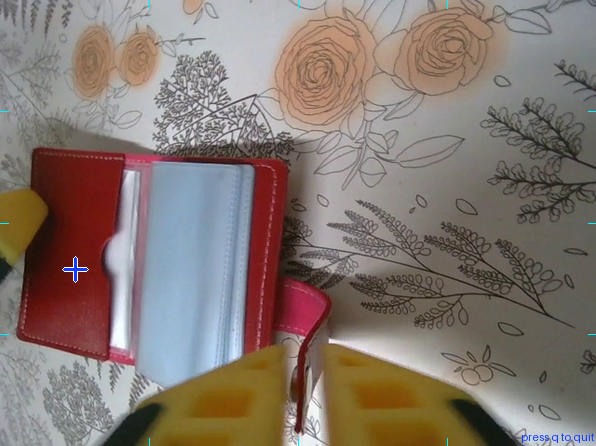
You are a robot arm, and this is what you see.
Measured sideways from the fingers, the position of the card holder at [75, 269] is 4.5 inches to the left.
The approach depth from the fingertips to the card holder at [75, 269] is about 3.3 inches.
